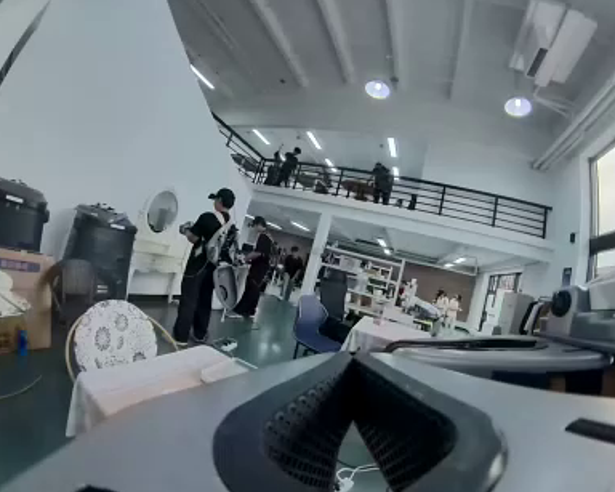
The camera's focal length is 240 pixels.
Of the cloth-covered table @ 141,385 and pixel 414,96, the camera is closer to the cloth-covered table @ 141,385.
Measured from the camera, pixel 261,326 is 349 cm away.
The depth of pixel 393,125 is 502 cm.
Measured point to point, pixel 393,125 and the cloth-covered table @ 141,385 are 599 cm apart.
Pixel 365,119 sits 525 cm from the camera.
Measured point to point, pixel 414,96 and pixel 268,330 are 577 cm apart.
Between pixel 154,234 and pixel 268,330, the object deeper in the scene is pixel 268,330.
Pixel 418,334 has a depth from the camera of 199 cm.
